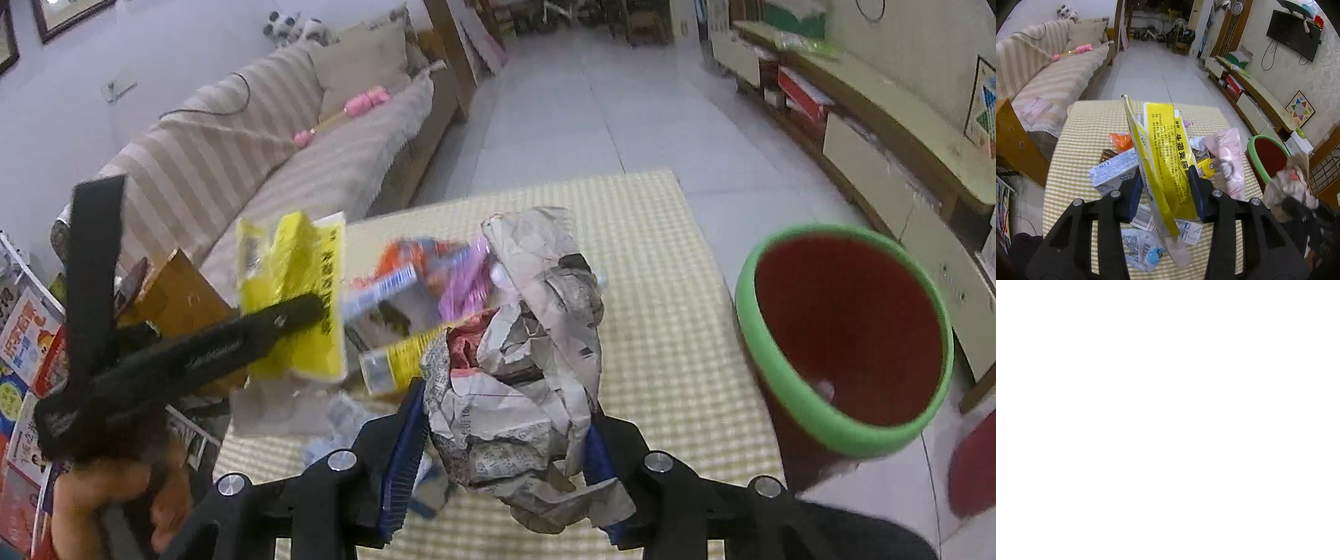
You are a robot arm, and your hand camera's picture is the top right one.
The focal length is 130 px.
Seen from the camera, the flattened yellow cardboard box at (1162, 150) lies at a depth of 0.111 metres.
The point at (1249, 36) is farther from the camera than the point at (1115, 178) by 1.094 metres.
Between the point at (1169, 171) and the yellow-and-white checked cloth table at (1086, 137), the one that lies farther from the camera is the yellow-and-white checked cloth table at (1086, 137).
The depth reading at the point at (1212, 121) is 0.430 metres.
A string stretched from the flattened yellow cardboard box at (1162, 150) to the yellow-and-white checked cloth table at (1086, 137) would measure 0.260 metres.
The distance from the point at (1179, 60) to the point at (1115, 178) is 2.605 metres.
